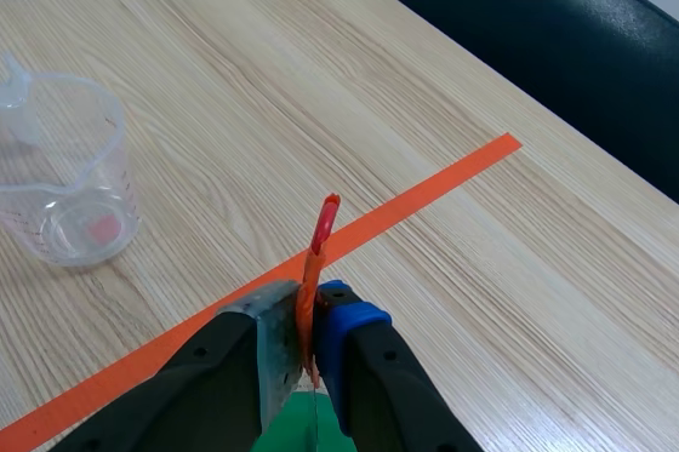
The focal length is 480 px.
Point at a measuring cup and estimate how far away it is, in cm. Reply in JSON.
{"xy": [40, 136], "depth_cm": 31.4}
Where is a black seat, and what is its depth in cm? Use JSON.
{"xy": [626, 73], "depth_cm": 43.8}
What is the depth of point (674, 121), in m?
0.418
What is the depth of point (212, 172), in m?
0.363
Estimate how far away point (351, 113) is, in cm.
41.6
